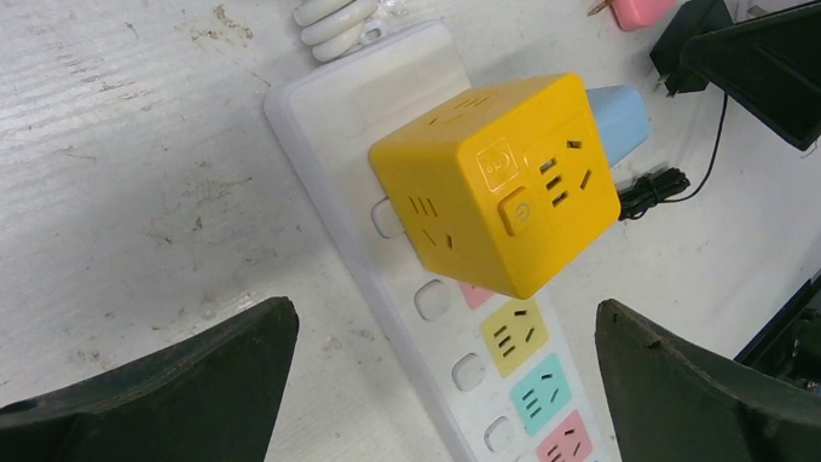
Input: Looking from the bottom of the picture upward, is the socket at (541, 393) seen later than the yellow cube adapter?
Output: no
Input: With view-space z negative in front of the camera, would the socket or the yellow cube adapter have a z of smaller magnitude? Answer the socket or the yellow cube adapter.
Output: the yellow cube adapter
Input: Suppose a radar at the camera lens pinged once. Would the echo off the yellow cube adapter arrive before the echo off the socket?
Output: yes
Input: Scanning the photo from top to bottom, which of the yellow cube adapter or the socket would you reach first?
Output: the yellow cube adapter
